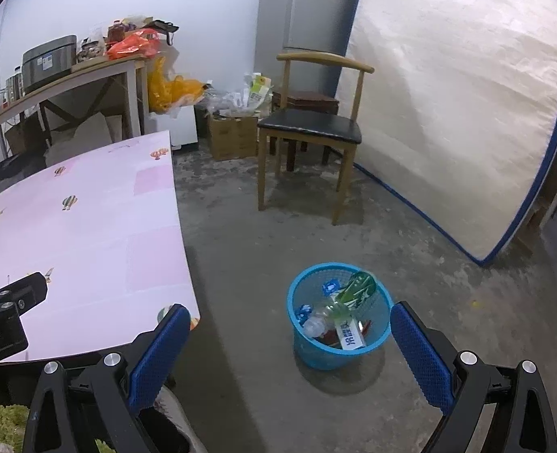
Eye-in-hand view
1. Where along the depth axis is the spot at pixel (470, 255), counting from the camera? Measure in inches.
Roughly 37.8 in
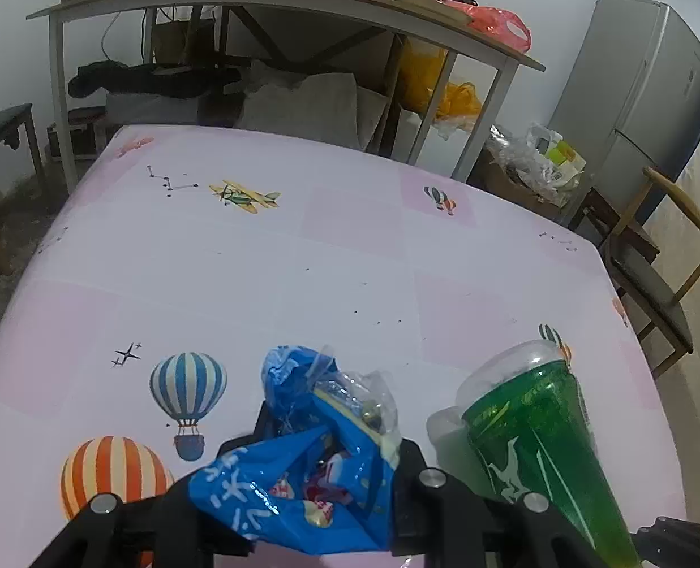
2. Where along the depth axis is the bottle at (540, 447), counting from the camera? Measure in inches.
Roughly 5.4 in
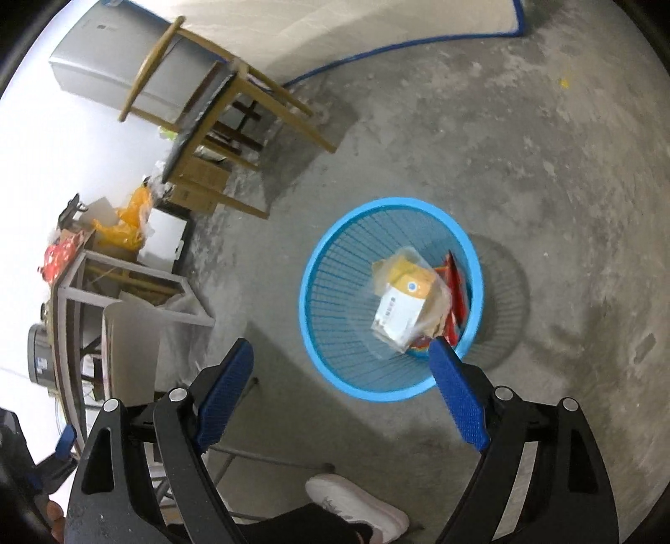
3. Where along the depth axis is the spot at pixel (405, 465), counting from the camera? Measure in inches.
Roughly 15.8 in
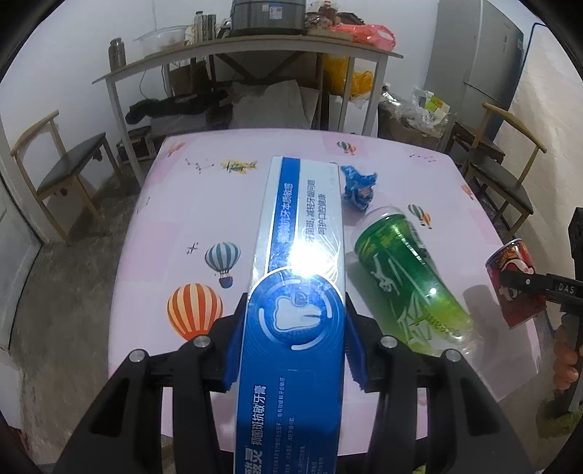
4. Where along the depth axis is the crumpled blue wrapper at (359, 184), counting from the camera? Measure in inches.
Roughly 10.2 in
